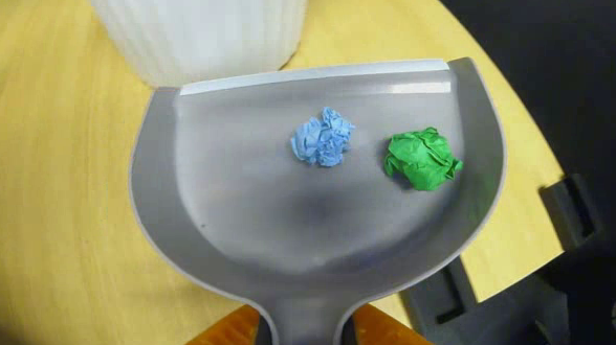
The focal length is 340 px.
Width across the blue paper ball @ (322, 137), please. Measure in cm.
2.9 centimeters
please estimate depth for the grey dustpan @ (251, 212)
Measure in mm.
173 millimeters
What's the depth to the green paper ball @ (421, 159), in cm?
15.4 centimeters
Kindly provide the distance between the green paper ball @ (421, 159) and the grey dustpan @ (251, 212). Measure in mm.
92 millimeters
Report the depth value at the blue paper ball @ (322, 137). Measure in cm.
17.6 centimeters
